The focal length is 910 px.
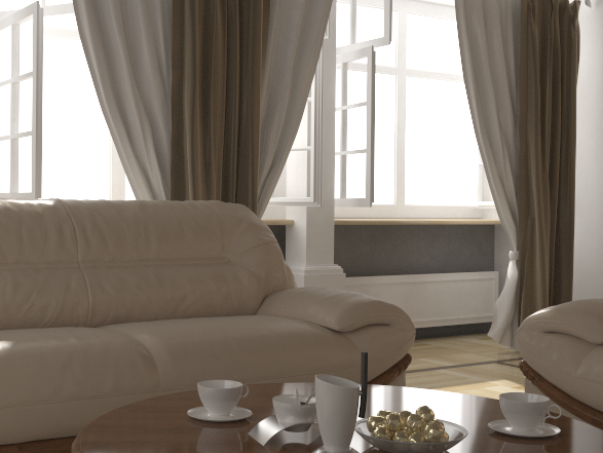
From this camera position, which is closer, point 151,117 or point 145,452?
point 145,452

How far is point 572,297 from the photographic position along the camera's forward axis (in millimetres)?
6131

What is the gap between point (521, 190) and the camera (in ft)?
18.5

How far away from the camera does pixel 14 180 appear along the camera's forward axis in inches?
169

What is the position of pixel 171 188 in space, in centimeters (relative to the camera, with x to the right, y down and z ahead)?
(-61, -18, 420)

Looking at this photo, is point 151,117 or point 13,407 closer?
point 13,407

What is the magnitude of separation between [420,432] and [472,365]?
3.51 meters

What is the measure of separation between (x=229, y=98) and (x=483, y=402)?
2.46m

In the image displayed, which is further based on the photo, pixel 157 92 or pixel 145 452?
pixel 157 92

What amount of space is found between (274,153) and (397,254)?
1725mm

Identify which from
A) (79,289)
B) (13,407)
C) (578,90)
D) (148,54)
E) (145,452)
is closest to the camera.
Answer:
(145,452)

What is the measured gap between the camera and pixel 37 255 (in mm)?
3095

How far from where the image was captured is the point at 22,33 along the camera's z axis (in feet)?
15.3

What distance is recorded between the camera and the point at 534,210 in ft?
18.5

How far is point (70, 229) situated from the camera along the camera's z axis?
3200 mm

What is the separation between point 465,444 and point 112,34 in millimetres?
2795

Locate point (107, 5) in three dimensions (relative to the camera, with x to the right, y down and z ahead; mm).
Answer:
(-877, -1000, 4045)

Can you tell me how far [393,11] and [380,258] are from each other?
1.67m

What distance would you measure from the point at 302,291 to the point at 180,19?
1525 mm

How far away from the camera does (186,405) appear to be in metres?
2.20

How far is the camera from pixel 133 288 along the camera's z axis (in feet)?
10.6

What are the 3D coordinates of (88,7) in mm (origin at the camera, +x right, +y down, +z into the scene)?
(-946, -975, 3977)

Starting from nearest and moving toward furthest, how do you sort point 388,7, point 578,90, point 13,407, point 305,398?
point 305,398
point 13,407
point 388,7
point 578,90
